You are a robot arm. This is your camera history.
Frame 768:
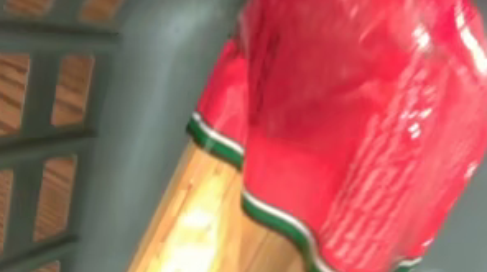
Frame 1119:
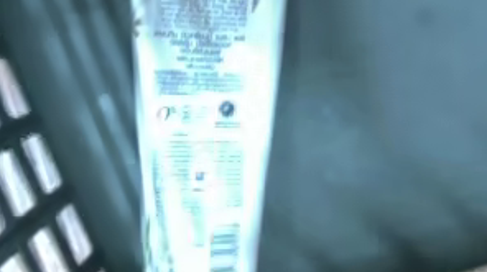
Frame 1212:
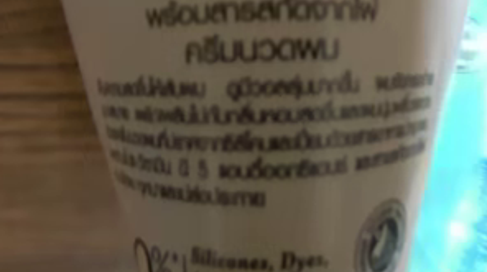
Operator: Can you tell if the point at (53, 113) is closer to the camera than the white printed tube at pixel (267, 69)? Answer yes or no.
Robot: No.
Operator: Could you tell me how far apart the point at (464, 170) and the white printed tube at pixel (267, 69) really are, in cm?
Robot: 10 cm.
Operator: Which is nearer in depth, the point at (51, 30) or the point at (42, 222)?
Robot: The point at (51, 30).
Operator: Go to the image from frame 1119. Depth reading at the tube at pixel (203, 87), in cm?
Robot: 22 cm.
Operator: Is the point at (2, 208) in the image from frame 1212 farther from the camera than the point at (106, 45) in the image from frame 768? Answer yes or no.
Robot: Yes.
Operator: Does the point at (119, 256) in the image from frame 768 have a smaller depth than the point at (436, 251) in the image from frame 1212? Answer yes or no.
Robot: No.
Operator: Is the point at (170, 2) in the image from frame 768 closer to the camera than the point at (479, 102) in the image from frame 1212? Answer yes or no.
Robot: No.
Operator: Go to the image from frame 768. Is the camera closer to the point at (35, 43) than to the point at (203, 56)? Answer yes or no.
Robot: Yes.
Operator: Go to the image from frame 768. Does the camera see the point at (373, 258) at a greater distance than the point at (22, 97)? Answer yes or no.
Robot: No.
